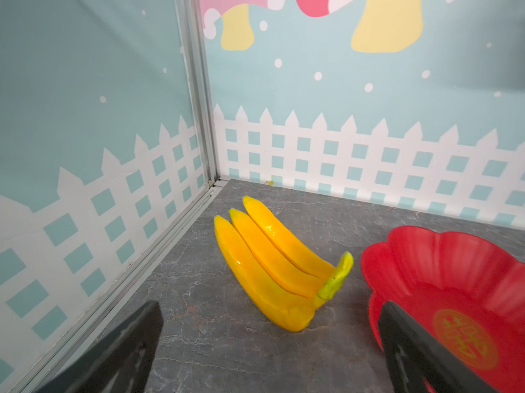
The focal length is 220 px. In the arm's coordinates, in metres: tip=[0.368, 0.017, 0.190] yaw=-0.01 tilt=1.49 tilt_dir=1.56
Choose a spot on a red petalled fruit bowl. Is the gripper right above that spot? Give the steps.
Red petalled fruit bowl: at (500, 310)
Where the gripper would land: below the picture
Error right in the picture: about 0.299 m
Error up in the picture: about 0.108 m
Picture right, in the arm's axes = (cos(yaw), sin(yaw)) = (cos(-0.01), sin(-0.01)) = (1.000, -0.010)
Picture up, in the arm's axes = (-sin(yaw), cos(yaw)) = (0.010, 1.000)
Move = error right * picture right + error up * picture up = 0.299 * (1.000, -0.010) + 0.108 * (0.010, 1.000) = (0.300, 0.105) m
Goal = tip + move = (0.368, 0.017) + (0.300, 0.105) = (0.668, 0.122) m
Length of the move = sqrt(0.300^2 + 0.105^2) = 0.318 m
Lined up (within 0.02 m)? 0.318 >= 0.02, so no
